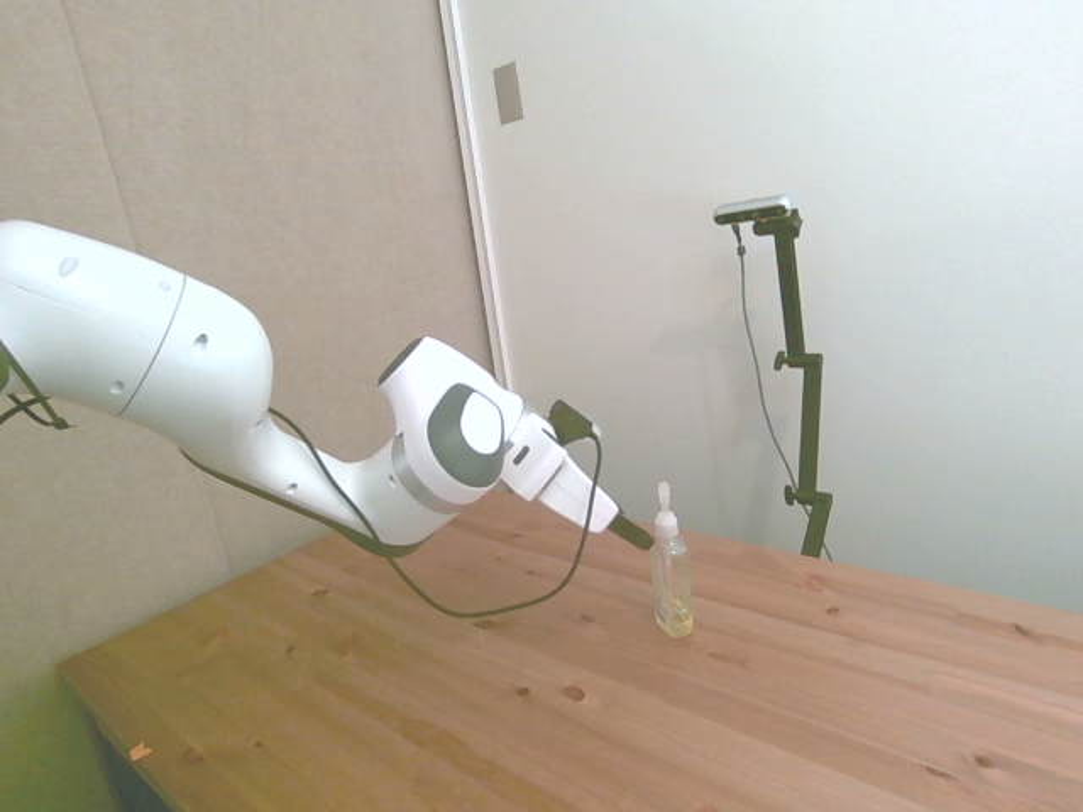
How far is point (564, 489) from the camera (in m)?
0.651
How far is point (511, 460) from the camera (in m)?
0.674
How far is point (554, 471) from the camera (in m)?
0.650
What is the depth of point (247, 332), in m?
0.460
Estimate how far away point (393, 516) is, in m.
0.604
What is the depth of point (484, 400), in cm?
62.1
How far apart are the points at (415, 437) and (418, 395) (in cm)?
4.6
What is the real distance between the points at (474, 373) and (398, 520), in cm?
16.2
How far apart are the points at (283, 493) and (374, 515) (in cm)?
8.4
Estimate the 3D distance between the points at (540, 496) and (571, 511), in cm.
3.3
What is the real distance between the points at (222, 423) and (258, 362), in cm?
5.0
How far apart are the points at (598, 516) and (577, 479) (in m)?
0.045
